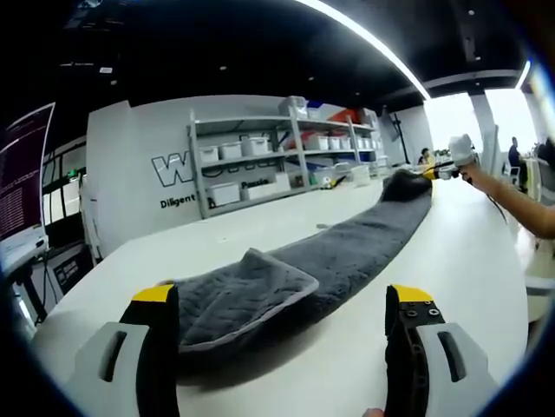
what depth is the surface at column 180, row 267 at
0.305 m
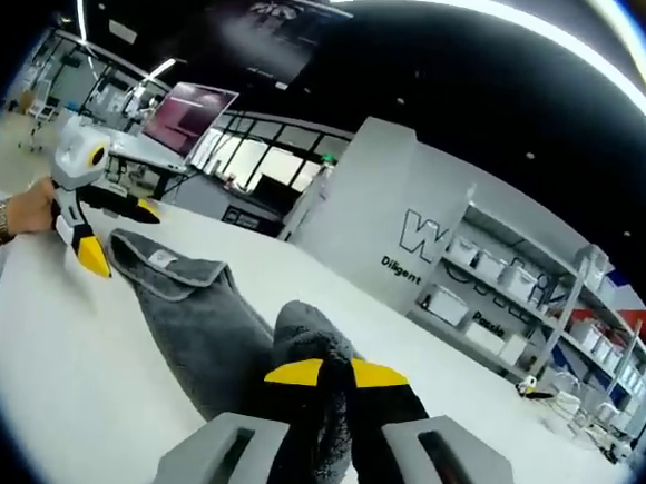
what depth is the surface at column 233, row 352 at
0.226 m
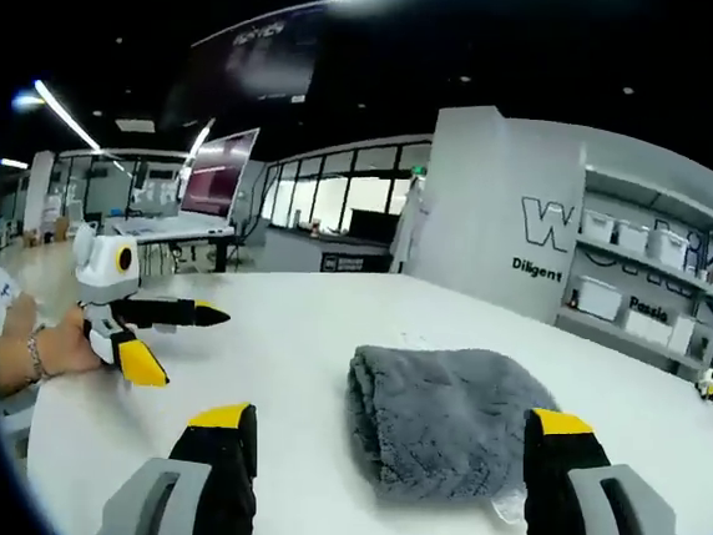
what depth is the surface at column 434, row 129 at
3.347 m
